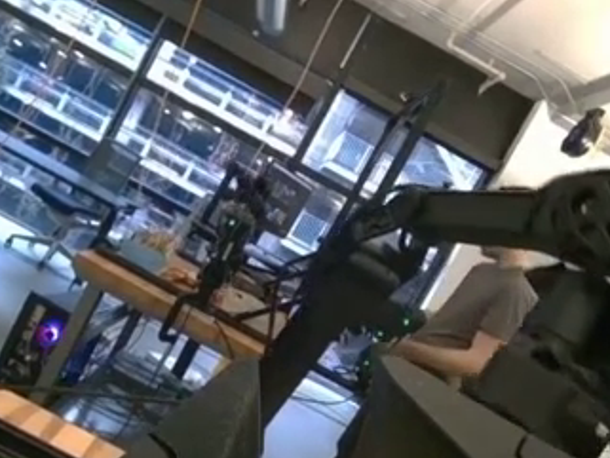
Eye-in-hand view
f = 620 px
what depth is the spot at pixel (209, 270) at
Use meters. Roughly 2.025 meters from the viewpoint.
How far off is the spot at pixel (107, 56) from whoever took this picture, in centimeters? Estimated at 443.3 centimeters.
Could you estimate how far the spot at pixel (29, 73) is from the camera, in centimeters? Estimated at 438.4 centimeters.
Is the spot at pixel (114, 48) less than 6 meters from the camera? yes
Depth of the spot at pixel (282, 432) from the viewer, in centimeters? Somewhere near 344.1 centimeters.
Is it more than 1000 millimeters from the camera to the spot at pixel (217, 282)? yes
